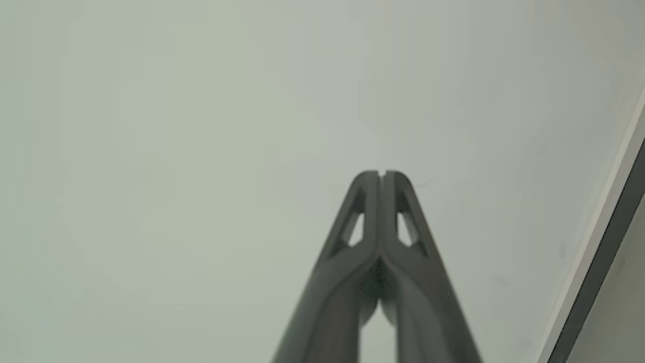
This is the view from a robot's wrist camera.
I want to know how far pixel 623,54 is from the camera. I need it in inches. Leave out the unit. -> 22.9
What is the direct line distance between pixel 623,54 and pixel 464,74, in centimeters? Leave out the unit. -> 22.4
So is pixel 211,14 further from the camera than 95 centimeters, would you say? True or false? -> False
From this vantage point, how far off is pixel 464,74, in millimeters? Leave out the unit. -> 620
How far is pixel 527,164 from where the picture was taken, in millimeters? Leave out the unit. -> 690
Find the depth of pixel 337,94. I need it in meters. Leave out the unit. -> 0.653
